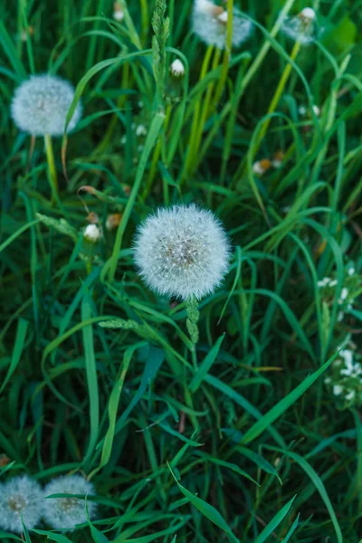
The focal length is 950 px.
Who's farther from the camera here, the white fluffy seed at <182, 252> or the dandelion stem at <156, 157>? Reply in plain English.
The dandelion stem sits farther back.
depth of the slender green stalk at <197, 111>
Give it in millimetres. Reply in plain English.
It's 575 millimeters away.
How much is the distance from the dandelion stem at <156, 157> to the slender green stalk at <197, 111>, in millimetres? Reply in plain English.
Roughly 47 millimeters.
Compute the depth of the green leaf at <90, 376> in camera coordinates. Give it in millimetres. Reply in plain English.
About 500 millimeters from the camera.
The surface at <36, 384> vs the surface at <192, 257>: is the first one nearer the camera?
no
